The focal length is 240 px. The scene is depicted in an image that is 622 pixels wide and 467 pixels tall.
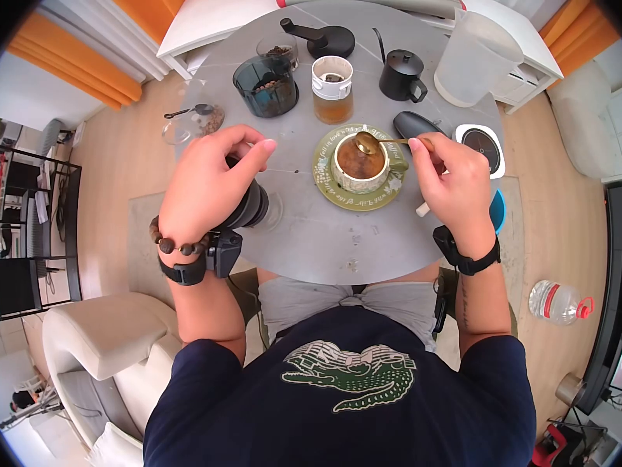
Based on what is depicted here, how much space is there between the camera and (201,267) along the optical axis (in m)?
0.25

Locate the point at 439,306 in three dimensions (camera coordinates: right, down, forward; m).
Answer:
(0.393, 0.219, 0.632)

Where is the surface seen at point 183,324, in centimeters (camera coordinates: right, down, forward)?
(-19.0, 13.2, 29.7)

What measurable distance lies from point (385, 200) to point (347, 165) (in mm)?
90

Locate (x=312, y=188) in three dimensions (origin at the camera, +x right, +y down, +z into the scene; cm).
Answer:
(0.2, -8.4, 43.9)

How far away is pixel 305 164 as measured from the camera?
437 mm

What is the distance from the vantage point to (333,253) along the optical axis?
0.43m

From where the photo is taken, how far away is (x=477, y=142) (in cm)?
36.1

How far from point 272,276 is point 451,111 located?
58.1 cm

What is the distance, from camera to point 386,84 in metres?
0.40

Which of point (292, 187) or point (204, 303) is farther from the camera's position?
point (292, 187)

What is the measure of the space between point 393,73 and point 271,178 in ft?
1.05

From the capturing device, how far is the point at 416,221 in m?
0.42

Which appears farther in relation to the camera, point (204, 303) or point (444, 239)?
point (444, 239)

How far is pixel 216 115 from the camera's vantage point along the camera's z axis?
460mm

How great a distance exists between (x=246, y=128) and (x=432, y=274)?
559 millimetres

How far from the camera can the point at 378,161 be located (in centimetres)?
36.3

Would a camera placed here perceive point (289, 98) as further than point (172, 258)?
Yes

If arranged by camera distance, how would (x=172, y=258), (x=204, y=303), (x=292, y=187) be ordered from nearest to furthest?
(x=172, y=258) → (x=204, y=303) → (x=292, y=187)

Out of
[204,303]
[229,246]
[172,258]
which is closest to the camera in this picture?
[172,258]

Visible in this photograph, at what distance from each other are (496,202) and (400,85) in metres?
0.73

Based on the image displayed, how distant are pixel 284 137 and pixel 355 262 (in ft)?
0.91

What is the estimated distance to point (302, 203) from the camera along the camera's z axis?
1.453ft
